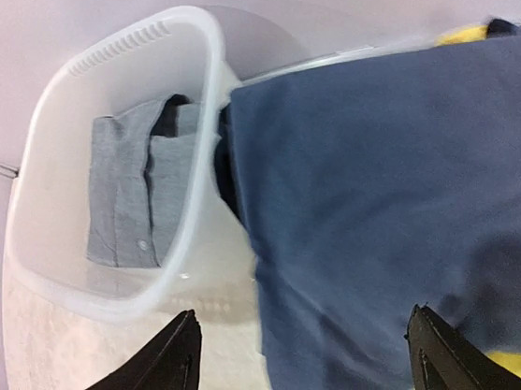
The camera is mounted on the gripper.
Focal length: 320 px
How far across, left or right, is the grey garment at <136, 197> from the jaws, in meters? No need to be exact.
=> Left 0.19m.
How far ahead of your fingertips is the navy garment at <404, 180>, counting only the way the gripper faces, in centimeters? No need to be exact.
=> 9cm.
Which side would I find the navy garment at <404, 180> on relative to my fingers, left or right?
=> Right.
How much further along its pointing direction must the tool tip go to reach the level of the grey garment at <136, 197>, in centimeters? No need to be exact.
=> 22cm.
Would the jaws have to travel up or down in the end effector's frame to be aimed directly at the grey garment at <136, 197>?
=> Down.
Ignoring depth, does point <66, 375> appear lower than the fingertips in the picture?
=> Yes.
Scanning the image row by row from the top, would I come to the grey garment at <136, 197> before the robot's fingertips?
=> Yes.
